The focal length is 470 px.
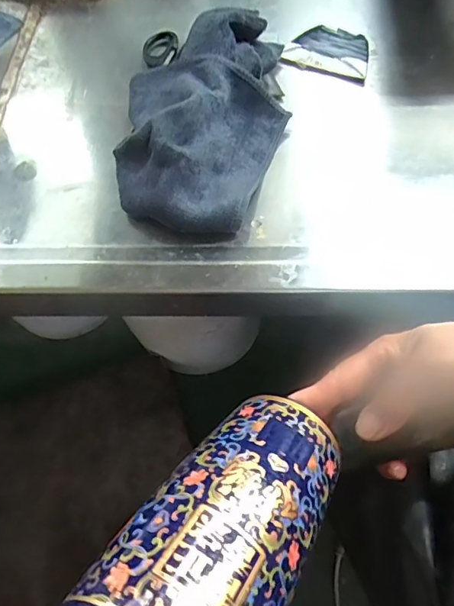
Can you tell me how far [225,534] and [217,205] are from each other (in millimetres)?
235

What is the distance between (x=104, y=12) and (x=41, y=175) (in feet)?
0.766

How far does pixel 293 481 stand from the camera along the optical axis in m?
0.236

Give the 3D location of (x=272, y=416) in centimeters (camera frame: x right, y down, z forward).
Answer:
(2.6, 6.5, 26.8)

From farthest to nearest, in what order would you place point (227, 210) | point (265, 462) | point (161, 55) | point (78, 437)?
point (78, 437) → point (161, 55) → point (227, 210) → point (265, 462)

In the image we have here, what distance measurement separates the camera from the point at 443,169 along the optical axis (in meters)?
0.402

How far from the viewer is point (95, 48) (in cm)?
50.6

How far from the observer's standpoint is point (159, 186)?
0.359 meters

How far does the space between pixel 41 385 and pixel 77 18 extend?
0.634 metres

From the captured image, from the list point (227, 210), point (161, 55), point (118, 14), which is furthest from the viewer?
point (118, 14)

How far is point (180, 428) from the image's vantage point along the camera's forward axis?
0.895 meters

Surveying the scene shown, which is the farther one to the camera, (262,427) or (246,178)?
(246,178)

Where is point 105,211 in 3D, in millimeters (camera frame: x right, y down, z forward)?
(-98, -74, 388)

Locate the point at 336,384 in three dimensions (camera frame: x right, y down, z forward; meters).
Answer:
(0.066, 0.049, 0.282)

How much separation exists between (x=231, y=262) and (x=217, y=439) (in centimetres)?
13.9

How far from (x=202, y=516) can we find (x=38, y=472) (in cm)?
77.9

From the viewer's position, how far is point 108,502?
2.865ft

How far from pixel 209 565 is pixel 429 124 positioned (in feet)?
1.311

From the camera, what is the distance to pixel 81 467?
2.906 ft

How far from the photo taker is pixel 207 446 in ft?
0.830

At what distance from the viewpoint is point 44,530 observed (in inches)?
33.28

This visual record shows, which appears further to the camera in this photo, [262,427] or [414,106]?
[414,106]

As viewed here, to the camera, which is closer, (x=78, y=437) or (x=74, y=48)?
(x=74, y=48)
